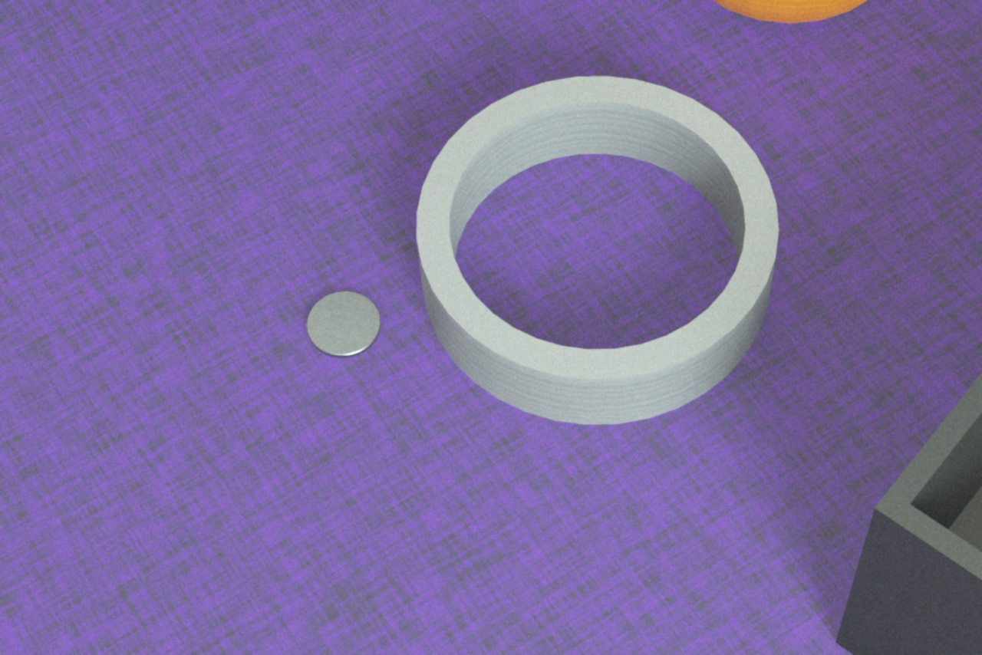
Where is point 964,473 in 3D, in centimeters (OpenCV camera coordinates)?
(10.9, 3.4, 48.5)

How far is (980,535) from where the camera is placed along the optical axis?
517 millimetres

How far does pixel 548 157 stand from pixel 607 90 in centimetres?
2.8

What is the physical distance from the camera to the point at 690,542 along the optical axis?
0.52m

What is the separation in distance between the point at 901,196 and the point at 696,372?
86mm

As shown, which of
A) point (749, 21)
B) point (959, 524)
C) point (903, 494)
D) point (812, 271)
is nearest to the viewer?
point (903, 494)

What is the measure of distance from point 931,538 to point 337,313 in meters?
0.18

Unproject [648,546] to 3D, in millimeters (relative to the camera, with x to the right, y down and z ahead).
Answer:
(39, 54, 521)

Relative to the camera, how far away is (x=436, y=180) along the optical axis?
1.803ft

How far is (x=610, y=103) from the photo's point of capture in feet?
1.84

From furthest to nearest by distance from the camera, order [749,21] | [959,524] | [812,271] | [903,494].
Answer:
1. [749,21]
2. [812,271]
3. [959,524]
4. [903,494]

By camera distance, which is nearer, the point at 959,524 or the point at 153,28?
the point at 959,524

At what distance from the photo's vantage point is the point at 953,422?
452mm

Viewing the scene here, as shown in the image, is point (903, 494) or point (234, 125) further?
point (234, 125)

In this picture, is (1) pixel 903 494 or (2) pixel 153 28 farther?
(2) pixel 153 28

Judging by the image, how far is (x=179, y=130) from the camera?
59.0 cm

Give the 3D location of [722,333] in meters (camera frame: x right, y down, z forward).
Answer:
(0.057, 0.001, 0.524)

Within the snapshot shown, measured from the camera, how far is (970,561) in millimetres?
436

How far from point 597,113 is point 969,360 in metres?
0.12

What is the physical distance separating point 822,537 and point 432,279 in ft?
0.38

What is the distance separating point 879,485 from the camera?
1.731ft

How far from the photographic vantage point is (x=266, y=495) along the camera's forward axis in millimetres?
532

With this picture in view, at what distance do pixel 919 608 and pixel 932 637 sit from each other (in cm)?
1.0
